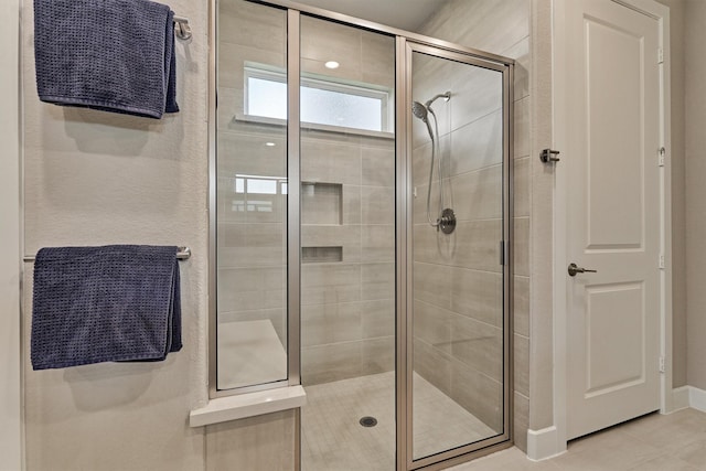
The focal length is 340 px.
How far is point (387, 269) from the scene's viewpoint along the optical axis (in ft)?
5.57

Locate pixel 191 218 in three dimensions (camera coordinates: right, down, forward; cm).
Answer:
(-53, -5, 110)

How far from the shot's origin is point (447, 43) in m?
1.64

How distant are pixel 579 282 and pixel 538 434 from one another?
761 millimetres

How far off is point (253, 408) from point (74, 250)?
0.73 metres

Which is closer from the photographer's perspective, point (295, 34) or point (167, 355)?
point (167, 355)

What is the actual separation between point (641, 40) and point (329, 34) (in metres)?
1.84

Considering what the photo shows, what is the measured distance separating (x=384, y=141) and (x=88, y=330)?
1396 millimetres

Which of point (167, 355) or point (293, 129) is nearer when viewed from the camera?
point (167, 355)

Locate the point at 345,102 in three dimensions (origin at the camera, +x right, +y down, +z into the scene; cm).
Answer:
(-4, -73, 185)

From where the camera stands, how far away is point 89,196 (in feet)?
3.28

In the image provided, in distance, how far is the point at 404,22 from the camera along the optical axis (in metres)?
2.57

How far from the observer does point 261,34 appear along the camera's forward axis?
139 centimetres

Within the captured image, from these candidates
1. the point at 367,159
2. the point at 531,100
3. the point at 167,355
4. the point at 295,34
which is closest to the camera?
the point at 167,355

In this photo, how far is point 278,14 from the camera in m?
1.33

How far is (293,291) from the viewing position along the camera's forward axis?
1.38m

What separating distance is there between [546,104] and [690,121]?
124 cm

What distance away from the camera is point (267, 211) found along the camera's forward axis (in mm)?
1450

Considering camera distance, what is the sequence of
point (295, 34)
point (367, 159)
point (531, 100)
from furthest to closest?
point (367, 159) → point (531, 100) → point (295, 34)

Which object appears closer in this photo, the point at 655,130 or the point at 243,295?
the point at 243,295

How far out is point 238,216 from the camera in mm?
1425

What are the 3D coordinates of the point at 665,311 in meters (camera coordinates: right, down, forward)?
(1.86, 0.45, 2.00)

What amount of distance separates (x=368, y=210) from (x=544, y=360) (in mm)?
1163
